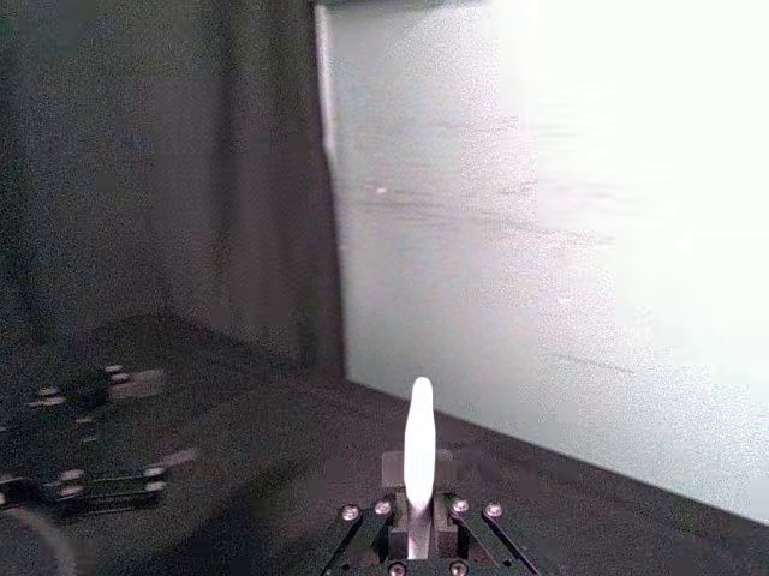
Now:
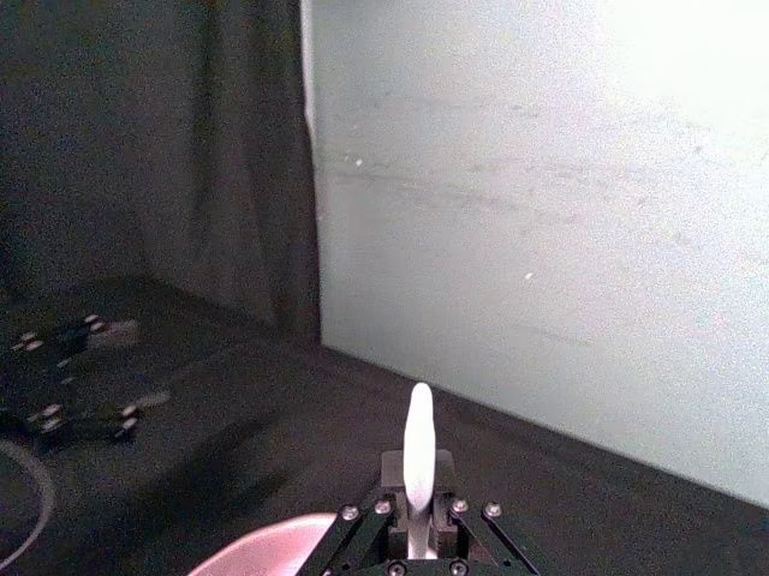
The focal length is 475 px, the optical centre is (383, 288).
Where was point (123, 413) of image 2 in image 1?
[148, 473]
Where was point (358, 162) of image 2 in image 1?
[380, 190]
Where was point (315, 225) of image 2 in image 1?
[338, 255]
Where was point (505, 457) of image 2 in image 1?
[562, 508]
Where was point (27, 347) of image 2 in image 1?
[45, 403]
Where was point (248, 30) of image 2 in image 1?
[266, 64]
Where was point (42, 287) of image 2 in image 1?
[64, 330]
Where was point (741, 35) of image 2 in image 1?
out of view
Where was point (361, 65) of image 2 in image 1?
[380, 93]
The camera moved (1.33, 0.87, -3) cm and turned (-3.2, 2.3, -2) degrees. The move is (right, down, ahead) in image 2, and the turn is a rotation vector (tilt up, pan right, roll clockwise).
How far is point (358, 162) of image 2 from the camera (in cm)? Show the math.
In image 1: (380, 190)
Lens distortion: small
With the camera's turn undone = (380, 190) rotated by (3.2, -2.3, 2) degrees = (365, 162)
Parallax in x = 365 − 358 = 7 px, too small to triangulate
Depth ≈ 84.3 cm
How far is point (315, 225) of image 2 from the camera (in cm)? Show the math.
In image 1: (338, 255)
Lens distortion: small
With the camera's turn undone = (338, 255) rotated by (3.2, -2.3, 2) degrees = (320, 226)
Parallax in x = 320 − 315 = 5 px, too small to triangulate
Depth ≈ 90.5 cm
